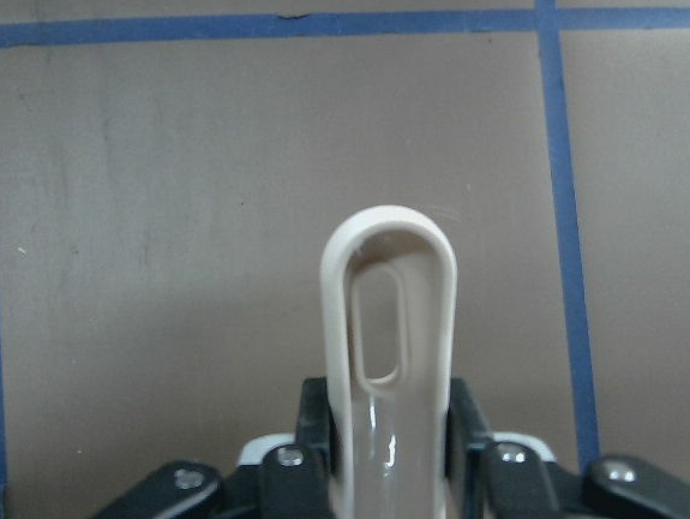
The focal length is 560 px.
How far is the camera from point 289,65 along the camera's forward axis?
0.23 m

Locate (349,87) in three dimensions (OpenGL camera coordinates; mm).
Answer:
(2, 72, -236)

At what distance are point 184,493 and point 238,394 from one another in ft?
0.41

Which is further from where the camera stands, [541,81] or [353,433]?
[541,81]

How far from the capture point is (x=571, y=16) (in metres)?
0.25

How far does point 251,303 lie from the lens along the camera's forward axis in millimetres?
226

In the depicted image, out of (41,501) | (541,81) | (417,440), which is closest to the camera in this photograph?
(417,440)

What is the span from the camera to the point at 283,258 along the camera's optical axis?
8.99 inches

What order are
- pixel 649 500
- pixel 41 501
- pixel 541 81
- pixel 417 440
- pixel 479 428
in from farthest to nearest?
pixel 541 81
pixel 41 501
pixel 417 440
pixel 479 428
pixel 649 500

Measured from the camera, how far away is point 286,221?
0.23 meters

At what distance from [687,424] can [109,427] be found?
240 millimetres

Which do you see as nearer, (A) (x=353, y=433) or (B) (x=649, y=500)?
(B) (x=649, y=500)

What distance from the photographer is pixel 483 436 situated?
12.1cm

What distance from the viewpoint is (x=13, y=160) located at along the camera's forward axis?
0.727ft

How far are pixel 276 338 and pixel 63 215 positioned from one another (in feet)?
0.32

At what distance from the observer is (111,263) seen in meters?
0.22

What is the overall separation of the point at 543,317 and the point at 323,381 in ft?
0.40

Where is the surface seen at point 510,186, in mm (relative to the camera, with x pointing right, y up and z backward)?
(70, 31, -239)

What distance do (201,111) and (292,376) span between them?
0.11 m

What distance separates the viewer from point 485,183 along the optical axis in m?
0.24

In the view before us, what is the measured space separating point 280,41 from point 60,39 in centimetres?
8.8

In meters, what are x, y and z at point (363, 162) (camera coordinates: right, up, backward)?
(0.007, 0.040, -0.234)

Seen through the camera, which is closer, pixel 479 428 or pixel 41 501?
pixel 479 428
